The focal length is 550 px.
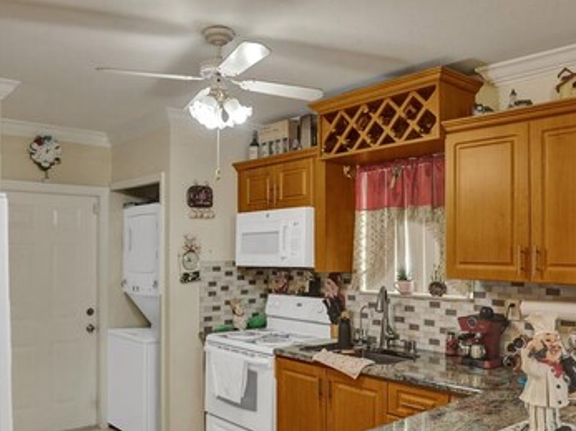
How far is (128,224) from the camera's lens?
477 centimetres

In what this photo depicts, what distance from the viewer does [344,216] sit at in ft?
12.8

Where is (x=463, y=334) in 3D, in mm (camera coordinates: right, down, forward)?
(1004, 682, 3122)

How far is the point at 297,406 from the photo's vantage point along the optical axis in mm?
3381

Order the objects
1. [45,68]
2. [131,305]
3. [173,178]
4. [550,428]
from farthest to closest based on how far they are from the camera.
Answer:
[131,305] > [173,178] > [45,68] > [550,428]

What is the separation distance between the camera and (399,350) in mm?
3463

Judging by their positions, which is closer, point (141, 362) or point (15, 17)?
point (15, 17)

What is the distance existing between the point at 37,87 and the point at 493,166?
279cm

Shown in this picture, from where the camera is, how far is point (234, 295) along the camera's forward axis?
4.45 m

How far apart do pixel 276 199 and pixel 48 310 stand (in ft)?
7.26

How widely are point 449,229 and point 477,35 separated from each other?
995 millimetres

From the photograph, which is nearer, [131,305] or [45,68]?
[45,68]

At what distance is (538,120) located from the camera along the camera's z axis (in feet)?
8.96

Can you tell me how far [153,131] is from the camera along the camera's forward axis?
4.41 m

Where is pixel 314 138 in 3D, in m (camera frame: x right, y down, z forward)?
(0.19, -0.54, 3.96)

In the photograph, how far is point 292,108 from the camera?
13.6 ft

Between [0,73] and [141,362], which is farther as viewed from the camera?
[141,362]

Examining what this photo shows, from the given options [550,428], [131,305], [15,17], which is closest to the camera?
[550,428]

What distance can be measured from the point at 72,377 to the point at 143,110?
2.39 metres

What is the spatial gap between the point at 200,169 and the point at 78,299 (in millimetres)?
1640

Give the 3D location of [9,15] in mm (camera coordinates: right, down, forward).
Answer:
(-1230, -876, 2505)

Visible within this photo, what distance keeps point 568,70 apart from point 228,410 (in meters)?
2.97

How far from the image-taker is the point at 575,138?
2.60 m
